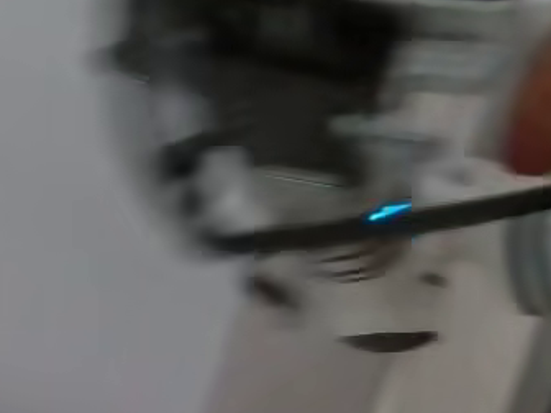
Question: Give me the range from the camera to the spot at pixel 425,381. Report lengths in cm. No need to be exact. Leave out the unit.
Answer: 161

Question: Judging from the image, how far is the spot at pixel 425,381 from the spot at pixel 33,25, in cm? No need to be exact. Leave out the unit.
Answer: 107

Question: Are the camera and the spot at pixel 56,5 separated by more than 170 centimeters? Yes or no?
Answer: No

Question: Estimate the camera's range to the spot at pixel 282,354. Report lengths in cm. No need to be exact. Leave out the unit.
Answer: 158

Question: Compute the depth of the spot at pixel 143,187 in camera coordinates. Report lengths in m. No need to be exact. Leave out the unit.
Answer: 0.73

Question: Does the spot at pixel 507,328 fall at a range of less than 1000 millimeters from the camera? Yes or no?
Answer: No

